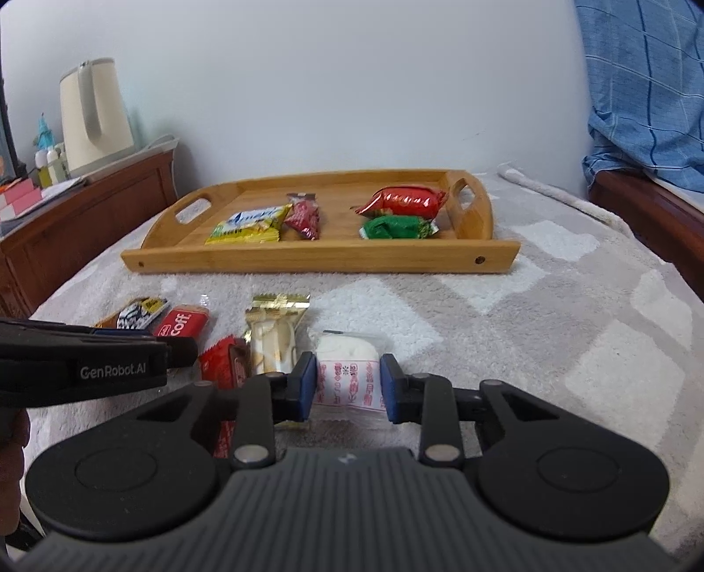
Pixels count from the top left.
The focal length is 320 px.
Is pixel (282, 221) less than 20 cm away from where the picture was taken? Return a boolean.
false

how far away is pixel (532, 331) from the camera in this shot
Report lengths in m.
0.188 m

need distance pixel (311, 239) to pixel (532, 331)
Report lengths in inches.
7.8 in

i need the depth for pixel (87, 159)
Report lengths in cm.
46.3 cm

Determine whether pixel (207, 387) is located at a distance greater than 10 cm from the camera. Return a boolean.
false

